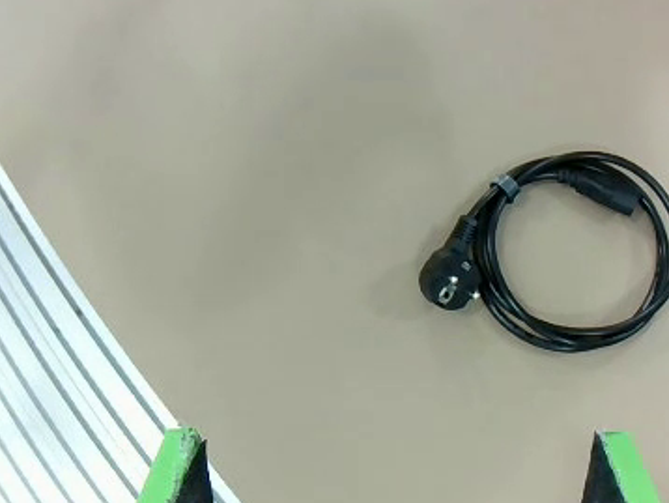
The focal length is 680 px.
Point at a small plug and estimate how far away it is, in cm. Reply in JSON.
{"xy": [451, 279], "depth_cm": 43.5}
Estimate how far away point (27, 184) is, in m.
0.50
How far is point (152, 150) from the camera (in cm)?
50.3
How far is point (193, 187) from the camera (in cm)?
49.3
